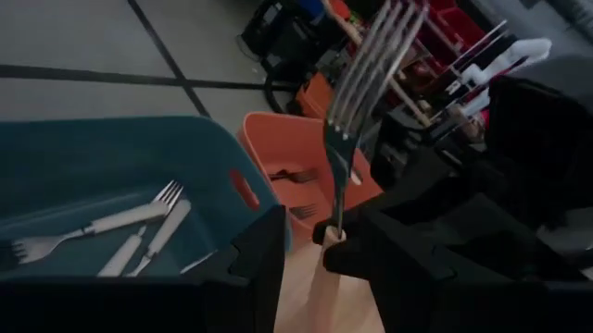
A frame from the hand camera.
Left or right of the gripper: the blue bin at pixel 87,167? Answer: Left.
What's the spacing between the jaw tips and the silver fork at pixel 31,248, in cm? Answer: About 29.5 centimeters.
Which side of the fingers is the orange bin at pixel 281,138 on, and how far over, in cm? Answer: Left by 4.1 centimeters.
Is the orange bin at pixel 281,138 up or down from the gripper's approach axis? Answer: Down.
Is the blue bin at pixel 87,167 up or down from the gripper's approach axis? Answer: Down.
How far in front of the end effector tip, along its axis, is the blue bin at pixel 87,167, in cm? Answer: About 17.0 centimeters.
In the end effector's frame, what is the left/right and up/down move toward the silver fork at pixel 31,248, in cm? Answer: Left by 24.7 centimeters, down by 10.1 centimeters.
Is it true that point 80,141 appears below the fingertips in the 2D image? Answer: No.
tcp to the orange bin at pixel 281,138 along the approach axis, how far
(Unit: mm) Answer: About 404 millimeters.
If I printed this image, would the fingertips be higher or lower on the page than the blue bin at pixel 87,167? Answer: Lower.
